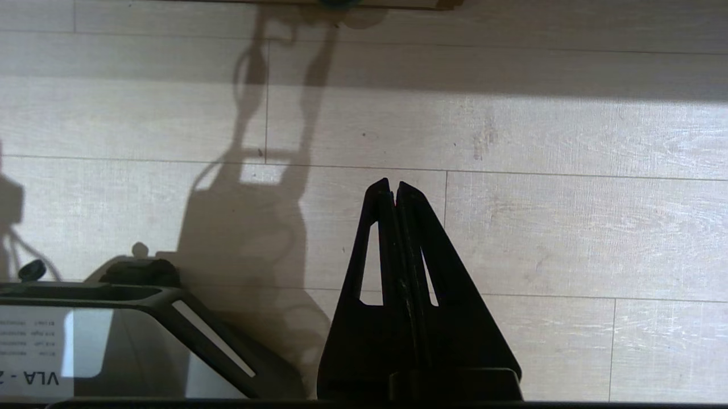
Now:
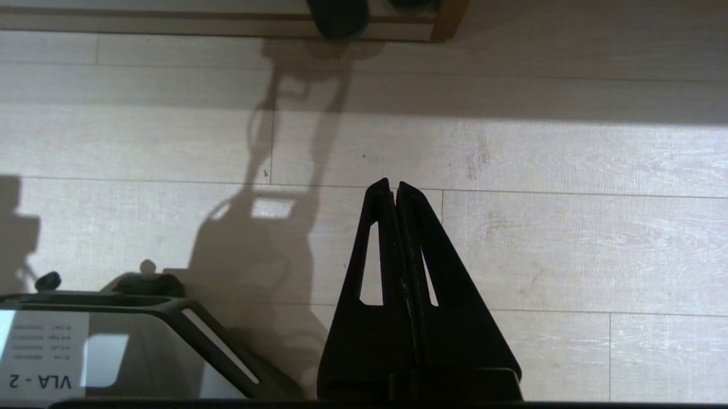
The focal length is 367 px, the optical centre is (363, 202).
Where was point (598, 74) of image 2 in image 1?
[617, 46]
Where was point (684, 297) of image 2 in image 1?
[692, 283]
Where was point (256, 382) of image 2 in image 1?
[251, 375]
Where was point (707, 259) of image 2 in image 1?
[719, 245]
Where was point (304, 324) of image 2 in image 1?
[301, 303]
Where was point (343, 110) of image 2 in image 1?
[343, 85]
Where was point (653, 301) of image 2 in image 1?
[660, 287]
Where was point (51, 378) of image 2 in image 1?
[37, 374]
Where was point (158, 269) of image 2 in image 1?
[150, 252]
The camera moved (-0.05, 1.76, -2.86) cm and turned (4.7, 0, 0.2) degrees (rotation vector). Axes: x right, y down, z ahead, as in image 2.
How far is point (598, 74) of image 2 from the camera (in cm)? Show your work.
Same point in image 1: (617, 46)
Lens distortion: small
Without the rotation = (617, 46) rotated by (-4.7, 0, -0.2) degrees = (609, 80)
Parallax in x = 609 - 598 = 11 px
Pixels from centre = 609 - 363 = 246 px
Depth = (focal length * move right - pixels from centre * move ahead) / parallax = (367 * (-0.05) - 246 * (-2.86)) / 11 = (-18.35 - (-703.56)) / 11 = 685.21 / 11 = 62.3 cm
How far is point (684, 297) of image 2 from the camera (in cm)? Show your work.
Same point in image 1: (692, 283)
Lens distortion: too large to triangulate
Depth: about 60.8 cm
